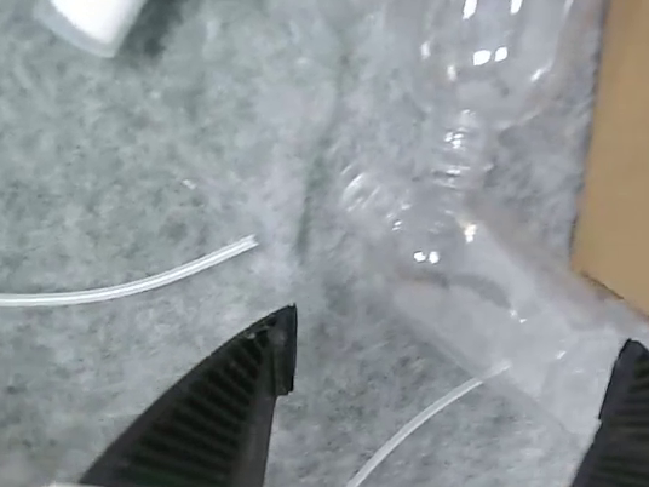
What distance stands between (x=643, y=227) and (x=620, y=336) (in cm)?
7.3

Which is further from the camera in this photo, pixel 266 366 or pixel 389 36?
pixel 389 36

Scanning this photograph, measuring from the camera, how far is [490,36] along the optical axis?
0.155m

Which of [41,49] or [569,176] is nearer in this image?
[41,49]

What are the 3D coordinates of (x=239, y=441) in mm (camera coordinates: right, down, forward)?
(-15, 34, 96)

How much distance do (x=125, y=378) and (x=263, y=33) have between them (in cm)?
11.0

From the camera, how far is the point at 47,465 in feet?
0.582

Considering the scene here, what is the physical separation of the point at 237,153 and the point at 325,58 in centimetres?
3.5

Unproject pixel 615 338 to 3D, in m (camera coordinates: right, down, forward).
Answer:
(0.110, 0.036, 0.201)

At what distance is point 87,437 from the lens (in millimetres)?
177

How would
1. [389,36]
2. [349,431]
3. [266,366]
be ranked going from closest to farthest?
[266,366]
[389,36]
[349,431]

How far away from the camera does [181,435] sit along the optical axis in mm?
93

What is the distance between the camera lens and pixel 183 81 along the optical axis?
14.6 centimetres

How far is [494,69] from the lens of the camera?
159 mm

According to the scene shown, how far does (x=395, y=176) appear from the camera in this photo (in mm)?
165

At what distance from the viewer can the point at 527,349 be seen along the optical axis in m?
0.196

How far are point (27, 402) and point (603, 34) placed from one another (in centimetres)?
20.3
